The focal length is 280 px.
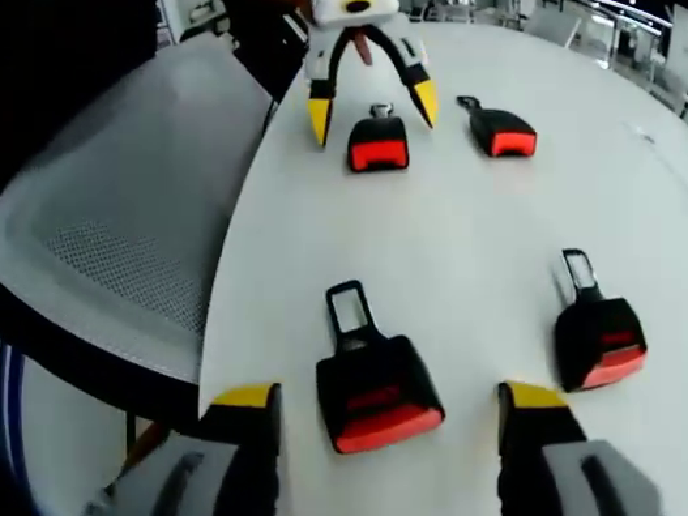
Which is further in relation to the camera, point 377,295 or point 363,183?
point 363,183

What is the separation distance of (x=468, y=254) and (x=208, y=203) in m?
0.240

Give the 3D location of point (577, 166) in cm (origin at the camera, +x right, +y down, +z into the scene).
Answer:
(23.2, -9.6, 19.2)

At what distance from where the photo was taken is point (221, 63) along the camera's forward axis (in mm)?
311

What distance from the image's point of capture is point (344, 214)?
0.673ft

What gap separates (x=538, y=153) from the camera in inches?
8.34

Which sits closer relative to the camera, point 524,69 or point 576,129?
point 576,129

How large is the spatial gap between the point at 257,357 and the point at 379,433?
0.279ft

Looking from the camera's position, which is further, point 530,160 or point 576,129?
point 576,129

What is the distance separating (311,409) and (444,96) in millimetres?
395

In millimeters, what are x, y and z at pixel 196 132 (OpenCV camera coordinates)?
(-170, -140, 256)

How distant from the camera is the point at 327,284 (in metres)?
0.171

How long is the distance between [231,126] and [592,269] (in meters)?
0.408

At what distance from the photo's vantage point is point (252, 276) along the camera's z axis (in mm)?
188

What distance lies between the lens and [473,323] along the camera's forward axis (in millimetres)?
134

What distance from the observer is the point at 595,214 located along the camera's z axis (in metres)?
0.154

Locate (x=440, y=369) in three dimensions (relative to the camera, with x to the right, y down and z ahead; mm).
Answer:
(47, 56, 124)

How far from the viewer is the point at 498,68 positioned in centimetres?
40.8

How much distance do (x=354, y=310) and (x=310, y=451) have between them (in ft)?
0.271

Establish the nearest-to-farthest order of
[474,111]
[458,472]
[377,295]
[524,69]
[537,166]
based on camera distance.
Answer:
[458,472] → [377,295] → [537,166] → [474,111] → [524,69]

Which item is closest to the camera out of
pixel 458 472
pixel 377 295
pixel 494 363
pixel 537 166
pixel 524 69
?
pixel 458 472

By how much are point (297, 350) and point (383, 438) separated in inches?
2.76

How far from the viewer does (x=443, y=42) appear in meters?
0.618
